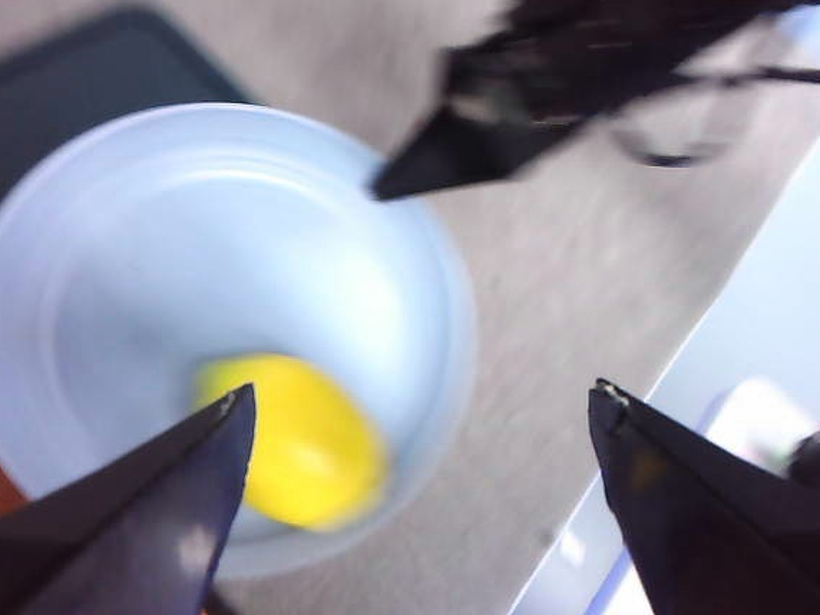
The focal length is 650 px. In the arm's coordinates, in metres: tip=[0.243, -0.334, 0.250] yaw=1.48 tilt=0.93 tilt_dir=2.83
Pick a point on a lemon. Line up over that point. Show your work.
Lemon: pixel (317, 463)
Spot straight below the gripper: (295, 562)
Error right in the image ≈ -0.004 m
Error up in the image ≈ 0.024 m
Image right, in the arm's axes = (cos(yaw), sin(yaw)) = (cos(1.48), sin(1.48)) = (0.091, 0.996)
Image up, in the arm's axes = (-sin(yaw), cos(yaw)) = (-0.996, 0.091)
Move = error right * image right + error up * image up = -0.004 * (0.091, 0.996) + 0.024 * (-0.996, 0.091) = (-0.024, -0.002) m
Goal = tip + move = (0.243, -0.334) + (-0.024, -0.002) = (0.219, -0.336) m
Distance to move = sqrt((-0.024)^2 + (-0.002)^2) = 0.024 m
Already lined up (within 0.02 m)? 0.024 >= 0.02, so no
